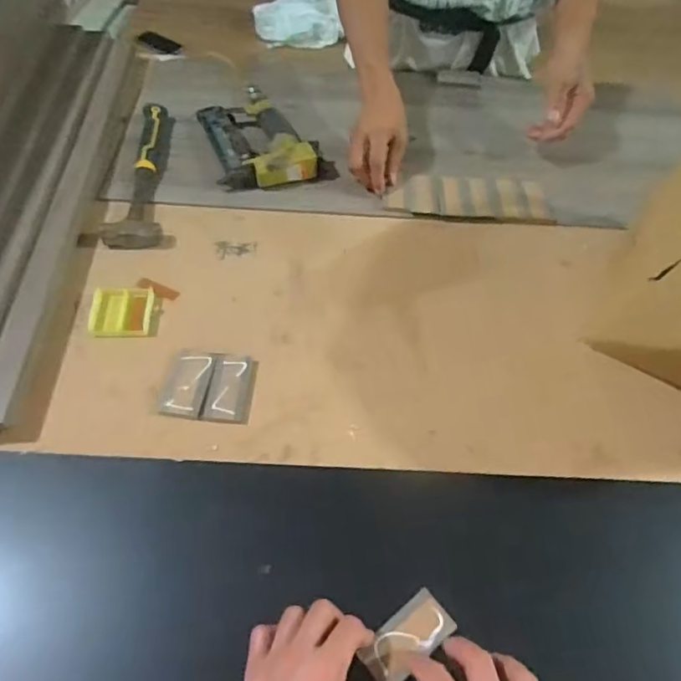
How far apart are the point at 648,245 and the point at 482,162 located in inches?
11.65

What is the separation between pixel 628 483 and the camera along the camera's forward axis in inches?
22.00

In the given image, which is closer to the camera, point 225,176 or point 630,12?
point 225,176

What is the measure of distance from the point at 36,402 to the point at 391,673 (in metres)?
0.42

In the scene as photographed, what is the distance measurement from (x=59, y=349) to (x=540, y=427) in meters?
0.53

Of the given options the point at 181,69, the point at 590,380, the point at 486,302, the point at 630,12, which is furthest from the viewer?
the point at 630,12

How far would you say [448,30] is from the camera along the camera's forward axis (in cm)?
89.4

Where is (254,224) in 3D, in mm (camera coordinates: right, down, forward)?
(-115, -155, 729)

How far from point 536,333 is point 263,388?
330mm

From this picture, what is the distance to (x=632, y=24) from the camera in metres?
1.96

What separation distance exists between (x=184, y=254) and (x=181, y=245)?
15 mm

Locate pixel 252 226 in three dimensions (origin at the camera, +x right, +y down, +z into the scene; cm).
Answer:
(-11.8, -15.2, 72.8)

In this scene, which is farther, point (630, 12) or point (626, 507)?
point (630, 12)

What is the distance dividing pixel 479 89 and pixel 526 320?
500 millimetres

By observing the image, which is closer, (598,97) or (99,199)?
(99,199)

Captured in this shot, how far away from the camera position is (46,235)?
638mm

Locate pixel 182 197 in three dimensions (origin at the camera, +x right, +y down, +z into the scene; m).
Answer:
(-0.212, -0.193, 0.735)

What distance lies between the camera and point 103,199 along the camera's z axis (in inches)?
27.64

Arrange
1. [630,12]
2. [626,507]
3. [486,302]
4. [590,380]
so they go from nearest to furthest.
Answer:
1. [626,507]
2. [590,380]
3. [486,302]
4. [630,12]

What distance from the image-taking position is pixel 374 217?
0.74 metres

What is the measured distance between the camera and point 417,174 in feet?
2.60

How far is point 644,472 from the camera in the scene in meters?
0.56

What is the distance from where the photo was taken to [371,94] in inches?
30.31
